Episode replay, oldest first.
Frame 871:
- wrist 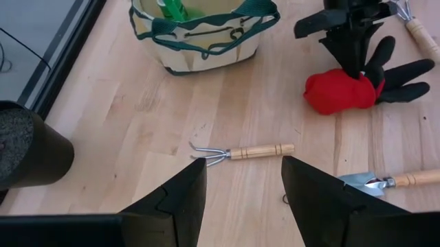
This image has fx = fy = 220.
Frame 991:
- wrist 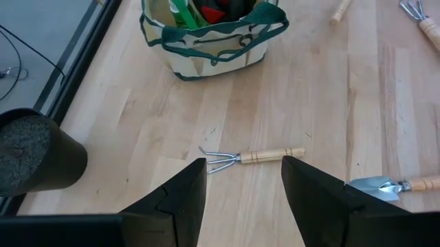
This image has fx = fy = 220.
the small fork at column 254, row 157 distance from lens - 325 mm
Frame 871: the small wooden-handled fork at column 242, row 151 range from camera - 331 mm
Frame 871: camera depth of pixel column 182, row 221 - 66 mm
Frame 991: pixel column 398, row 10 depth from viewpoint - 401 mm
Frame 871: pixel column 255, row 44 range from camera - 343 mm
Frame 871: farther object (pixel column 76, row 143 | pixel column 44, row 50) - pixel column 44, row 50
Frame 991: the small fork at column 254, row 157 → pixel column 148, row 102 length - 210 mm
